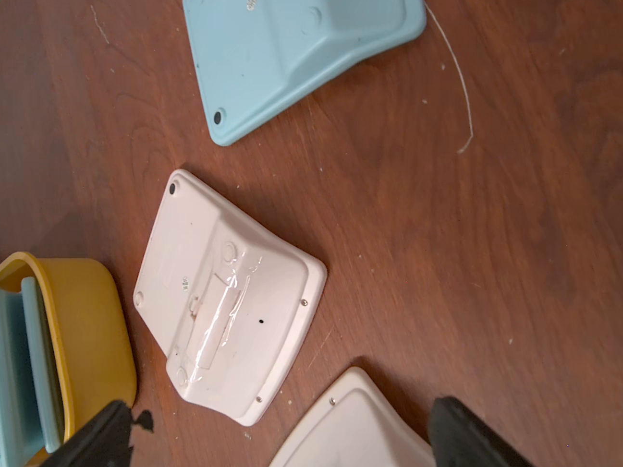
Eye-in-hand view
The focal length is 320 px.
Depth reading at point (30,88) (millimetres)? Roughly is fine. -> 358
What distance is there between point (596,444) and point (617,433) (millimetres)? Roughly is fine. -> 8
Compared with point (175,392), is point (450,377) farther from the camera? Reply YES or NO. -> NO.
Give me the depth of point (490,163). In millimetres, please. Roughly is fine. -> 157
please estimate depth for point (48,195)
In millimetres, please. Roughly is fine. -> 342
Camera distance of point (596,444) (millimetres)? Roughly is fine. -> 143
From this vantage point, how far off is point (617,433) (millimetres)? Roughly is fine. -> 140
